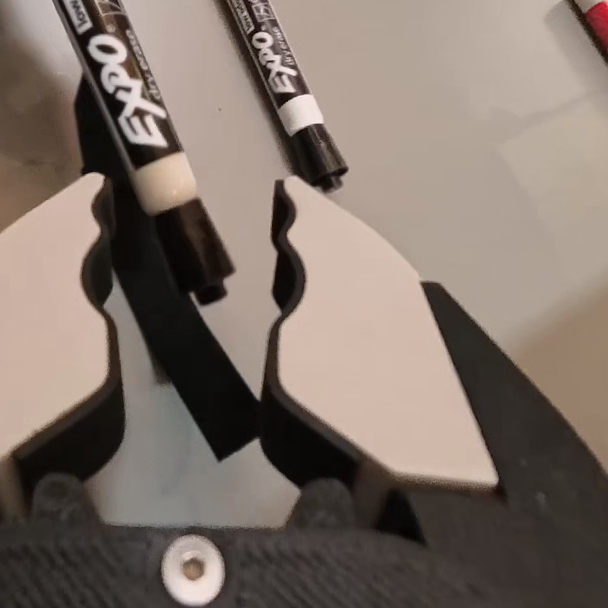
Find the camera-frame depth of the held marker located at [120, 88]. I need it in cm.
12.2cm

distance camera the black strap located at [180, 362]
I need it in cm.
18.2cm

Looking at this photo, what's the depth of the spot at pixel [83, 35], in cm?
11.8cm

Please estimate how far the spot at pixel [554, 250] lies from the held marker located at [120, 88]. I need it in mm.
238mm

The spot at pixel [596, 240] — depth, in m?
0.304m

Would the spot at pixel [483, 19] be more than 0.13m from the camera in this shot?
Yes

